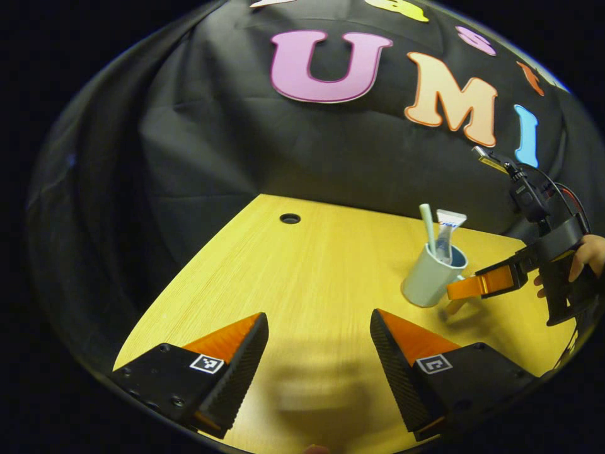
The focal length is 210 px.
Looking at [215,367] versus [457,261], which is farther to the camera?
[457,261]

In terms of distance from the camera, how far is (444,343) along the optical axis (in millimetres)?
74

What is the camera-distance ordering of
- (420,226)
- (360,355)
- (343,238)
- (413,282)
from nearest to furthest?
(360,355)
(413,282)
(343,238)
(420,226)

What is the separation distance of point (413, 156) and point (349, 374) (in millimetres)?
618

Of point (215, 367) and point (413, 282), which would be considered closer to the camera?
point (215, 367)

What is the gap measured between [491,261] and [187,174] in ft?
3.279

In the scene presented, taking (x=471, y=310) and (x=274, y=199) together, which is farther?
(x=274, y=199)

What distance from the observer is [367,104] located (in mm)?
440

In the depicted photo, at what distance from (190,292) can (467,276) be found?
0.555 m

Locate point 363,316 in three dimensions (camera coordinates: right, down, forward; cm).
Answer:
(8.6, 15.0, 25.8)

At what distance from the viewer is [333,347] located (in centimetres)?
21.3

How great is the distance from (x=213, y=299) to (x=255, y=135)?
508 millimetres

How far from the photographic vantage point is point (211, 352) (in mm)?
80

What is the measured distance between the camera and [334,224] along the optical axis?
49.8cm

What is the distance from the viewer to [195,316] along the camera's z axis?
0.745ft

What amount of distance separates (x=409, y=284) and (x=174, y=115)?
0.828 metres

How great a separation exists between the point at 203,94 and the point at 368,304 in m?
0.756

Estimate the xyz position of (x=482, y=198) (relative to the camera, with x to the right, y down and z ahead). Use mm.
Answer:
(659, -124, 517)

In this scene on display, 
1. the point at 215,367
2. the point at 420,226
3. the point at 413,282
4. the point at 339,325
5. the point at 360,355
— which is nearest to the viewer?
the point at 215,367

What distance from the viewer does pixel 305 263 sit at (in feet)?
1.178

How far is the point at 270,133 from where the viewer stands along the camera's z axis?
528mm

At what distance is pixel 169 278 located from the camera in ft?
2.280

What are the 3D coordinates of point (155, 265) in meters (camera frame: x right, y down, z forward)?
(-0.592, 0.167, 0.637)
